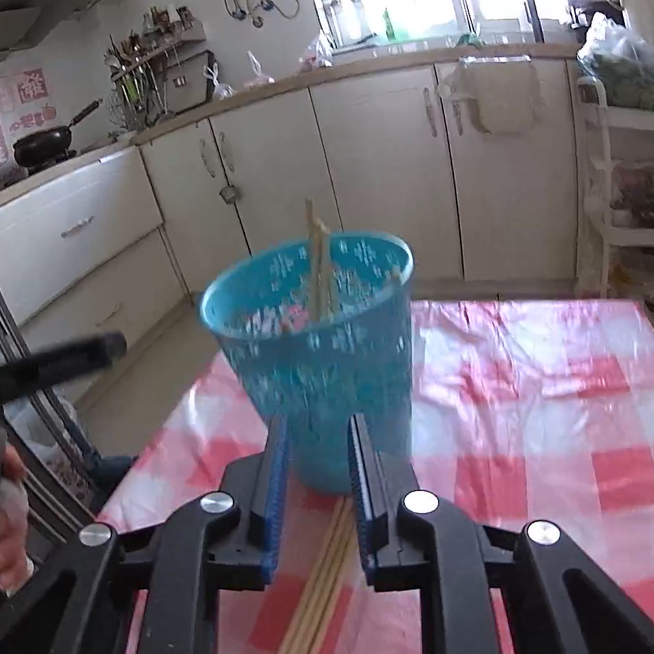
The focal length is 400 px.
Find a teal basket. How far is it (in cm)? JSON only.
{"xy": [317, 374], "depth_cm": 20.7}
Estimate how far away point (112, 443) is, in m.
1.06
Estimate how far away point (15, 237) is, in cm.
87.2
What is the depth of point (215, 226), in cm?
141.4
